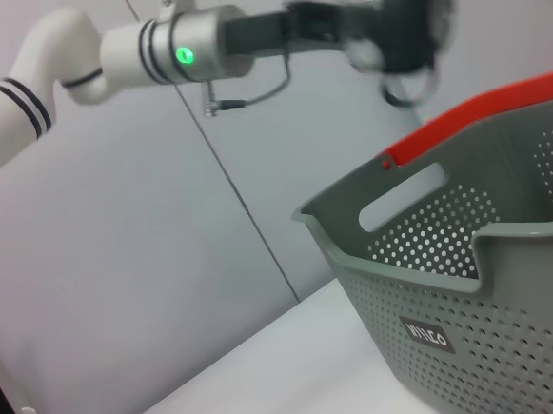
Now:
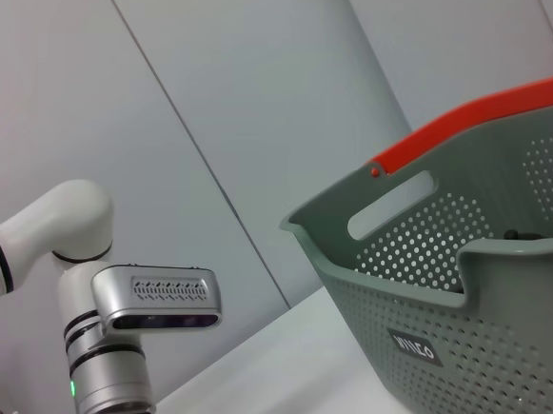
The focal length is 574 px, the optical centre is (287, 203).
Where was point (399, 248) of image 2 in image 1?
[410, 240]
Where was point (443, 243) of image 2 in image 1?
[453, 235]
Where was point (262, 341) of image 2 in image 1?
[272, 333]
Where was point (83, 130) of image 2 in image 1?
[95, 125]
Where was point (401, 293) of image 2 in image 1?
[414, 280]
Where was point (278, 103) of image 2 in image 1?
[288, 97]
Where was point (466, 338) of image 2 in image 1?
[480, 324]
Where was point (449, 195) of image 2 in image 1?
[460, 187]
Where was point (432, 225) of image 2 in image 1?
[443, 217]
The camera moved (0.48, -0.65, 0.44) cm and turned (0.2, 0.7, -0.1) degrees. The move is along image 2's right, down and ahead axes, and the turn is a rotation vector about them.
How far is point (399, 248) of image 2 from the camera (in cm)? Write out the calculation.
Same point in image 1: (410, 240)
Lens distortion: small
With the camera's turn undone = (410, 240) rotated by (-0.2, -0.7, 0.1) degrees = (403, 242)
Disparity in y = 242 − 248 = -6 px, too small to triangulate
Depth ≈ 61.1 cm
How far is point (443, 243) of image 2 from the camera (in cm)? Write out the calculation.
Same point in image 1: (453, 235)
Lens distortion: small
With the camera's turn undone = (453, 235) rotated by (-0.2, -0.7, 0.1) degrees = (445, 237)
Disparity in y = 237 − 243 = -6 px, too small to triangulate
Depth ≈ 62.4 cm
